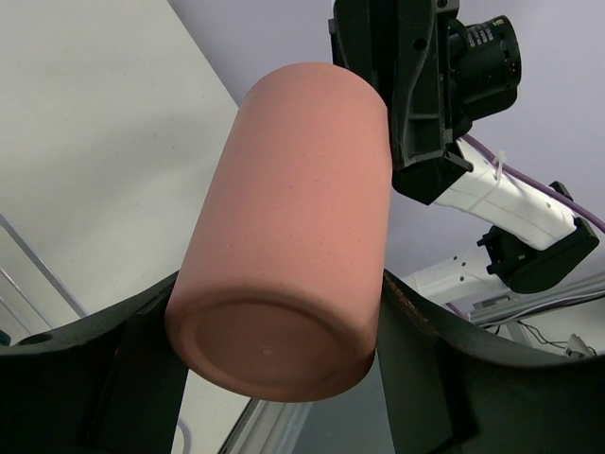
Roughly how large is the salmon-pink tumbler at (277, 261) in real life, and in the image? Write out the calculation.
Actual size ≈ 13.6 cm
Endpoints: (263, 398), (298, 63)
Size in the image = √((298 - 263)² + (398 - 63)²) = 337 px
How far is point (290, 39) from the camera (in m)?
0.787
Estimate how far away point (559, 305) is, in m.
0.797
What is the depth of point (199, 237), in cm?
10.9
